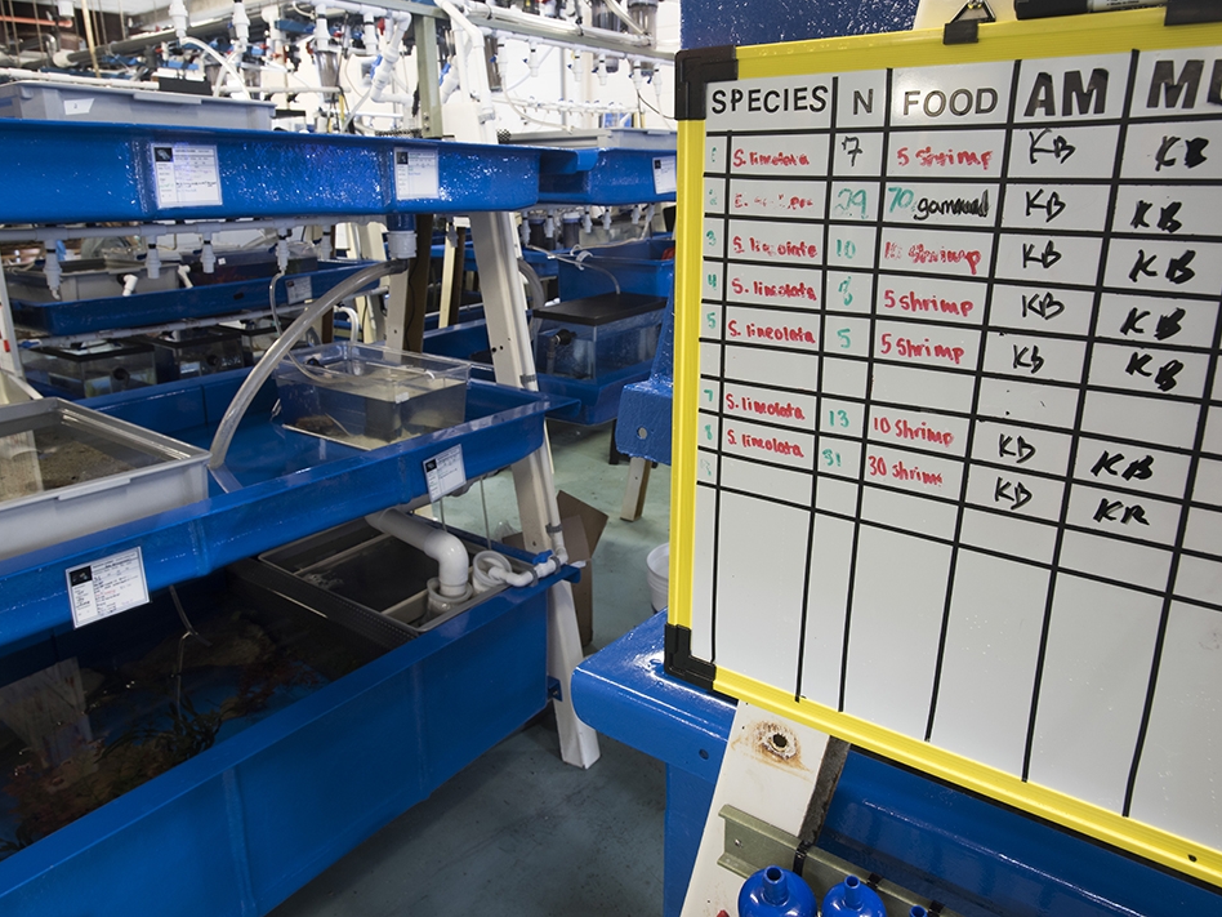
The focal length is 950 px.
The width across the pvc elbow joint @ (x=432, y=548) works out to 0.05 m.
The real-world distance between the clear plastic tubing @ (x=288, y=347) and the pvc elbow joint @ (x=432, y=548) is approximately 0.48 m.
In camera coordinates, the plastic tray @ (x=5, y=479) has a depth of 1.30 m.
To grasp the clear plastic tubing @ (x=288, y=347), the gripper must open about 0.03 m.
